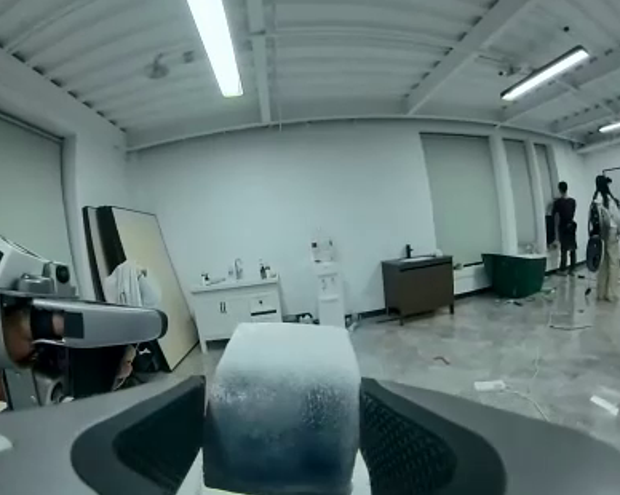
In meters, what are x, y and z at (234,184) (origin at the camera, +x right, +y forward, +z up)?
(-0.996, 3.067, 0.850)

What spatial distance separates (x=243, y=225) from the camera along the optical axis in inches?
121.65

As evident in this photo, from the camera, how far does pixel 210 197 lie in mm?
3032

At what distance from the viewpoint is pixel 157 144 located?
279.0cm

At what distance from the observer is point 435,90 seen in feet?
8.129

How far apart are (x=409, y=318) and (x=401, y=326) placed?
0.289 meters

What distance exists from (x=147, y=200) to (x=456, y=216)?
462.6 centimetres

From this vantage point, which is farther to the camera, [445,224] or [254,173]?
[445,224]

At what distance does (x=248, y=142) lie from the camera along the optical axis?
3081 millimetres

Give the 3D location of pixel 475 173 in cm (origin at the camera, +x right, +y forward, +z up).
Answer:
(279.7, 365.4, 127.1)

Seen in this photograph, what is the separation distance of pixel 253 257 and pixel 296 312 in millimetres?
940

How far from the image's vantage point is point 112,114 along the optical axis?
2.128 metres

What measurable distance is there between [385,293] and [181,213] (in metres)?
3.027

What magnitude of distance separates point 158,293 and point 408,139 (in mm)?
3772

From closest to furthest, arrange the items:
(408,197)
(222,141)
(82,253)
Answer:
(82,253) < (222,141) < (408,197)

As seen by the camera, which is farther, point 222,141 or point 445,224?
point 445,224

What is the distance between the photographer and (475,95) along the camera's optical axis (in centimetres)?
289.6

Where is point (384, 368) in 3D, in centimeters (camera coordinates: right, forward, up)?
(67.6, 196.6, -105.8)

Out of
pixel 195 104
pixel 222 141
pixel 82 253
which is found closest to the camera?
pixel 82 253

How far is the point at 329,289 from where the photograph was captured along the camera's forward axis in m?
2.885

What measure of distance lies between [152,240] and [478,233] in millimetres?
4901

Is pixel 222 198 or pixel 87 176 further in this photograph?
pixel 222 198

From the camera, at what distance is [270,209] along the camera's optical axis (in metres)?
3.128
